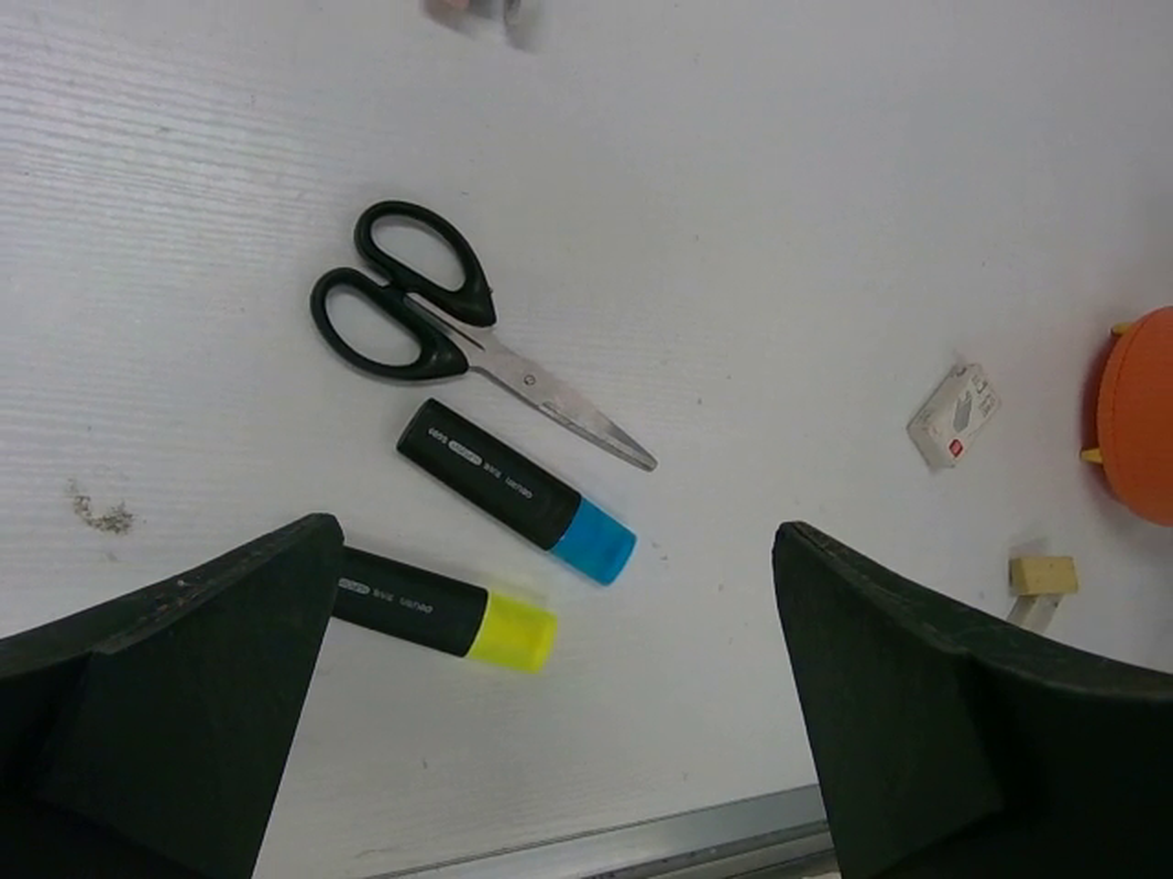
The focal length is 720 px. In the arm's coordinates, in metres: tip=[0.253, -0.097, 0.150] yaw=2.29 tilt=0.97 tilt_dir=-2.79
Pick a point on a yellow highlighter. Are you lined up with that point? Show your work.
Yellow highlighter: at (437, 612)
Spot straight below the gripper: (398, 495)
Error right in the image: about 0.011 m
Error up in the image: about -0.043 m
Image right, in the arm's axes = (cos(yaw), sin(yaw)) = (cos(2.29), sin(2.29)) = (-0.659, 0.752)
Image up, in the arm's axes = (-sin(yaw), cos(yaw)) = (-0.752, -0.659)
Move = error right * image right + error up * image up = 0.011 * (-0.659, 0.752) + (-0.043) * (-0.752, -0.659) = (0.025, 0.037) m
Target = tip + move = (0.253, -0.097) + (0.025, 0.037) = (0.278, -0.060) m
Length of the move = sqrt(0.025^2 + 0.037^2) = 0.045 m
Lined up (within 0.02 m)? 0.045 >= 0.02, so no
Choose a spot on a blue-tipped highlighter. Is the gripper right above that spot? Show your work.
Blue-tipped highlighter: at (486, 471)
Spot straight below the gripper: (398, 495)
Error right in the image: about 0.031 m
Error up in the image: about 0.009 m
Image right, in the arm's axes = (cos(yaw), sin(yaw)) = (cos(2.29), sin(2.29)) = (-0.659, 0.752)
Image up, in the arm's axes = (-sin(yaw), cos(yaw)) = (-0.752, -0.659)
Move = error right * image right + error up * image up = 0.031 * (-0.659, 0.752) + 0.009 * (-0.752, -0.659) = (-0.027, 0.017) m
Target = tip + move = (0.253, -0.097) + (-0.027, 0.017) = (0.226, -0.080) m
Length of the move = sqrt((-0.027)^2 + 0.017^2) = 0.032 m
Lined up (within 0.02 m)? 0.032 >= 0.02, so no
